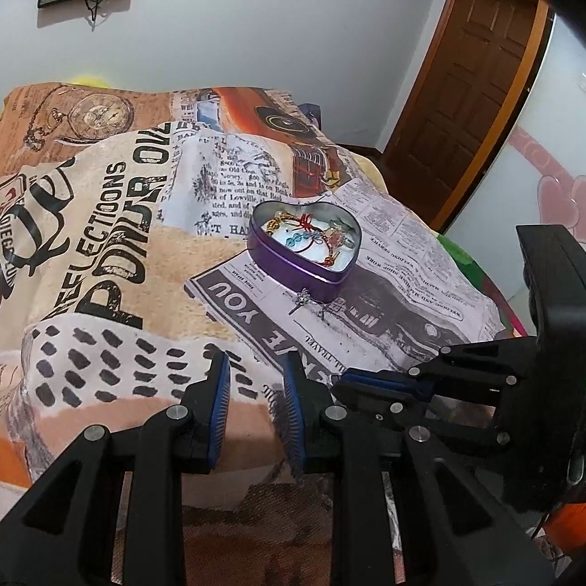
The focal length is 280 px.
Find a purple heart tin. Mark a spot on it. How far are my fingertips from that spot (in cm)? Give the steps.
Where the fingertips would meet: pixel (257, 363), depth ~ 13.1 cm
Purple heart tin: pixel (291, 269), depth ~ 21.2 cm
Ahead = object depth - fingertip depth = 21.2 - 13.1 = 8.1 cm
Right of the fingertips ~ 2.6 cm
Down from the fingertips ~ -5.1 cm
Distance = sqrt(ahead**2 + right**2 + down**2) = sqrt(8.1**2 + 2.6**2 + (-5.1)**2) = 9.9 cm
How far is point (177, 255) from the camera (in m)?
0.214
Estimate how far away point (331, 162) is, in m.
0.403
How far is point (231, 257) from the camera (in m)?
0.235
